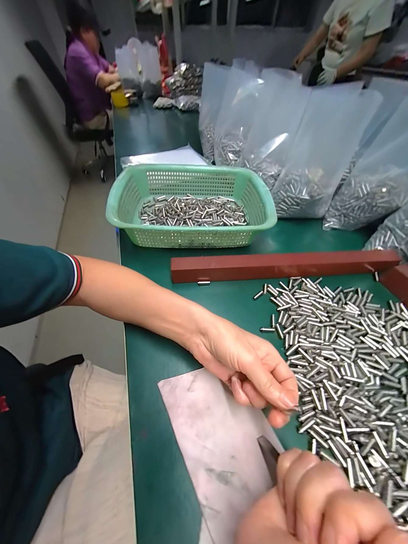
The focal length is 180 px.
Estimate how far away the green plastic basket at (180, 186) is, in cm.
37.3
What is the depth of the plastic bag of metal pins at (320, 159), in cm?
37.2
